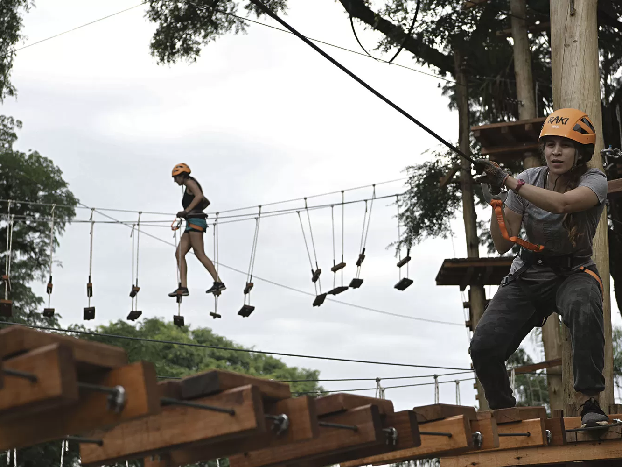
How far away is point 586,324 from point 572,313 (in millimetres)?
74

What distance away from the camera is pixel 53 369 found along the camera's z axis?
2.18 m

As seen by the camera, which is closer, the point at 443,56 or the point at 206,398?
the point at 206,398

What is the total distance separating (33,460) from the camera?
19012 mm

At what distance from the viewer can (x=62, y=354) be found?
7.16ft

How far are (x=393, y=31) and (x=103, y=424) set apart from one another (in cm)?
1168

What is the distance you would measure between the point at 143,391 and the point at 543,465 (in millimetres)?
3085

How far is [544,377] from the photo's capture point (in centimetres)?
2399

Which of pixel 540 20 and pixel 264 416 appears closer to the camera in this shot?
pixel 264 416

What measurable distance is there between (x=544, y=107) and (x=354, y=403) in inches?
467

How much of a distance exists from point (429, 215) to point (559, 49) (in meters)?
10.1

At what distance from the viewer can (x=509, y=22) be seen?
541 inches

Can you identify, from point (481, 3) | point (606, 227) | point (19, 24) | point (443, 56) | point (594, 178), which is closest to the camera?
point (594, 178)

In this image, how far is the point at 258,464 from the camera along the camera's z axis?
11.0 feet

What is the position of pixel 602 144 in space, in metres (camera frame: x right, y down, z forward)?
(1.77, -0.54, 5.60)

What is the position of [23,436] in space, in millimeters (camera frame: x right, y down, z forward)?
(-814, 573, 2593)

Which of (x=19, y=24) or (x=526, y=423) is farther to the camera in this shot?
(x=19, y=24)

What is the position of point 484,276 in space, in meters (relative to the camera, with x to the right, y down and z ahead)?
(2.22, 0.55, 11.77)

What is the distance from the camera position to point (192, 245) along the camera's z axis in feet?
36.5

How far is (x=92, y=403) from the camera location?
2.41 meters

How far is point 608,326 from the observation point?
544 cm

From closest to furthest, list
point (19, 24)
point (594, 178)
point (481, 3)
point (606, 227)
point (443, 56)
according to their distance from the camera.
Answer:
point (594, 178)
point (606, 227)
point (481, 3)
point (443, 56)
point (19, 24)

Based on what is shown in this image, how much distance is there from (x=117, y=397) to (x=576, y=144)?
2581 millimetres
